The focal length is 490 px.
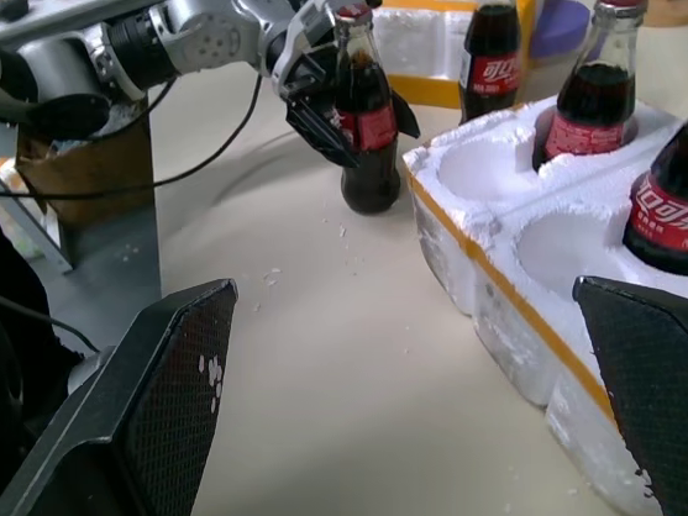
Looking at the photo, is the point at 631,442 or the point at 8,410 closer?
the point at 631,442

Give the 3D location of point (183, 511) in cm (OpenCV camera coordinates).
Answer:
(-2.3, 3.7, 6.8)

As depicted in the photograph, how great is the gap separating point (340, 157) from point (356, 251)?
0.269 feet

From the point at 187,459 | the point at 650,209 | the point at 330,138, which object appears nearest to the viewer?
the point at 187,459

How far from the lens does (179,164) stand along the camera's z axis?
21.49 inches

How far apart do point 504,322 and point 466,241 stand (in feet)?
0.176

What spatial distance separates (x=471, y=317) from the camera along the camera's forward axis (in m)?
0.361

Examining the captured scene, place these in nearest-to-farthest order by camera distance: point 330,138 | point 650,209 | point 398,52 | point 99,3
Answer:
point 650,209 → point 330,138 → point 398,52 → point 99,3

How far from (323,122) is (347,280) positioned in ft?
0.422

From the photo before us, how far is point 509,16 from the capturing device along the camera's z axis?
1.293ft

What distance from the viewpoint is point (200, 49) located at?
41.6 centimetres

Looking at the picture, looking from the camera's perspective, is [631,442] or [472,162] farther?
[472,162]

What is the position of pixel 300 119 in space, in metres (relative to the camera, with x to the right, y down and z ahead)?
(-0.035, -0.113, 0.397)

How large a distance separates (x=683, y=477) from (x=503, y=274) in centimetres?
20.3

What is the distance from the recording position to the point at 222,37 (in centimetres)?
41.3

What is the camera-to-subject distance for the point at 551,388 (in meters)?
0.272

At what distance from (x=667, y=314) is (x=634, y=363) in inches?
0.48

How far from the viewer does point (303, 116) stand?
0.394m

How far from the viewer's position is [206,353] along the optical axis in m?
0.081

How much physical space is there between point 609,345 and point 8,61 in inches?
17.78

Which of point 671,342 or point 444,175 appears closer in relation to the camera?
point 671,342

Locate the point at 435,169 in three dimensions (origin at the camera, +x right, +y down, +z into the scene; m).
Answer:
(0.063, -0.061, 0.338)

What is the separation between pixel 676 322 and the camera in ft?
0.238
